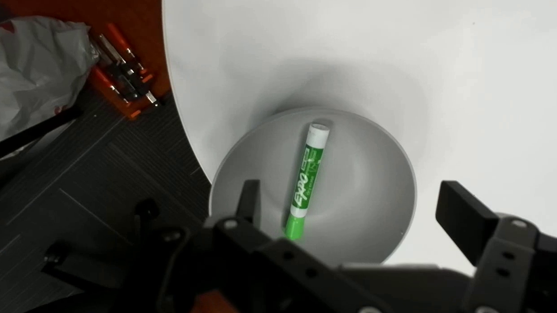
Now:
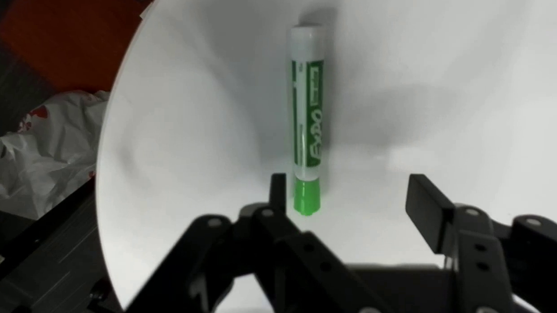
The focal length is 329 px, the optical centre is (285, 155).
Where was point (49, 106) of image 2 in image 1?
[15, 22]
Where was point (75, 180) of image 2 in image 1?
[39, 114]
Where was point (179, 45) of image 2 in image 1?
out of view
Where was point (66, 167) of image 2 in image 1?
[34, 90]
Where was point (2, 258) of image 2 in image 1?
out of view
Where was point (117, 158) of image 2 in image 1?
out of view
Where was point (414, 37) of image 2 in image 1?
out of view
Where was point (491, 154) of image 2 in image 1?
out of view
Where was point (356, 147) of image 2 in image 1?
out of view
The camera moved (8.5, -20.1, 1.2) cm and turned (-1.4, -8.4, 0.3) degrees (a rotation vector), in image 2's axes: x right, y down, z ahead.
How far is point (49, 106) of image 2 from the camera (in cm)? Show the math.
Same point in image 1: (15, 22)
Lens distortion: small
Without the rotation = (15, 22) rotated by (1.4, 8.4, -0.3) degrees = (85, 27)
Disparity in y = 27 − 106 = -79 px
Pixels from centre = 27 − 155 = -128 px
Depth = (focal length × move down − pixels from centre × move ahead) / disparity = (329 × (-20.1) − (-128) × 1.2) / (-79) = (-6612.9 − (-153.6)) / (-79) = -6459.3 / (-79) = 81.8 cm
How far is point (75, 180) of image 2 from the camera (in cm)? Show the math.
Same point in image 1: (39, 114)
Lens distortion: small
Without the rotation = (39, 114) rotated by (1.4, 8.4, -0.3) degrees = (106, 111)
Disparity in y = 111 − 180 = -69 px
Pixels from centre = 111 − 155 = -44 px
Depth = (focal length × move down − pixels from centre × move ahead) / disparity = (329 × (-20.1) − (-44) × 1.2) / (-69) = (-6612.9 − (-52.8)) / (-69) = -6560.1 / (-69) = 95.1 cm
